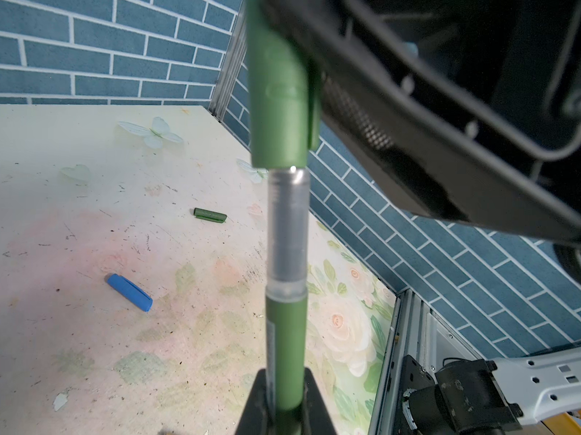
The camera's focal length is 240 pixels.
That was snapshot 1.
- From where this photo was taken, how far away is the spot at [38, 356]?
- 0.213 m
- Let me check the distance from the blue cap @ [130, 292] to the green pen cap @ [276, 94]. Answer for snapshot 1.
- 0.321 m
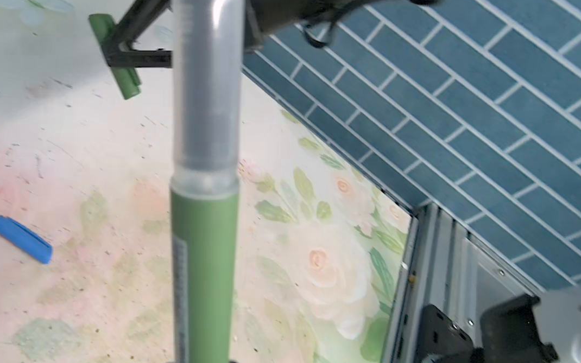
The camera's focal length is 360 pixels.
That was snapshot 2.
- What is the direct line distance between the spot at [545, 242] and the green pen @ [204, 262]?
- 0.749 m
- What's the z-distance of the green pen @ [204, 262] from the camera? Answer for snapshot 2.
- 0.061 m
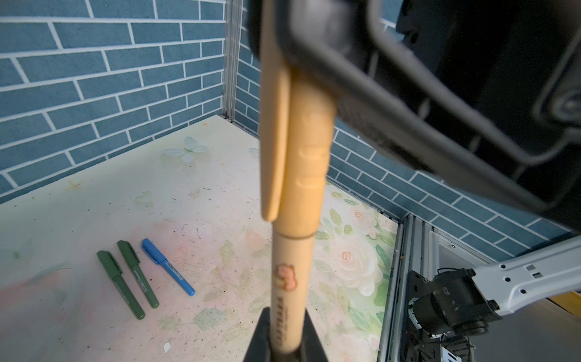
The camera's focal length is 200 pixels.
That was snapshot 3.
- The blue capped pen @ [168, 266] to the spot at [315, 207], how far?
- 0.397 m
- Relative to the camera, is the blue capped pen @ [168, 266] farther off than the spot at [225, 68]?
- No
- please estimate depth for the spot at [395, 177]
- 0.616 m
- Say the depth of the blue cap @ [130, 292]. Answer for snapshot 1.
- 0.283 m
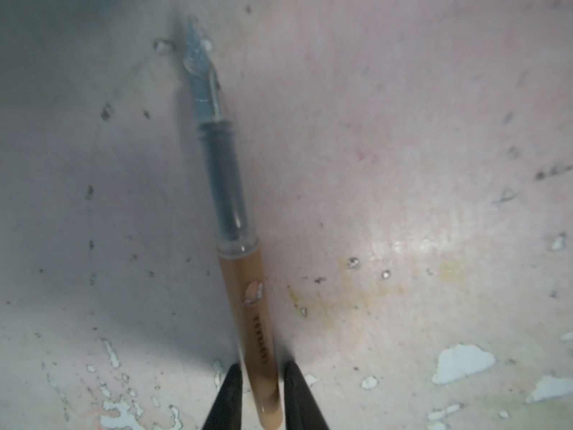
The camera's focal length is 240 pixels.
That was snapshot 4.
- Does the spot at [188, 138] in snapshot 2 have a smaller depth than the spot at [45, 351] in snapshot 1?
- Yes
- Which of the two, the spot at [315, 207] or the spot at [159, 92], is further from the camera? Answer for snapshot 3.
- The spot at [159, 92]
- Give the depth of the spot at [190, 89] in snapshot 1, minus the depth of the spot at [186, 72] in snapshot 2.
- 0.585 m
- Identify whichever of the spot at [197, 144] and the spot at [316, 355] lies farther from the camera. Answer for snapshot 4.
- The spot at [316, 355]
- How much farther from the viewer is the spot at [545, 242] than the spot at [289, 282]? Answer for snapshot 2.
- 0.254 m
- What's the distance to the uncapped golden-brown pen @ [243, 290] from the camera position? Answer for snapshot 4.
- 0.070 m
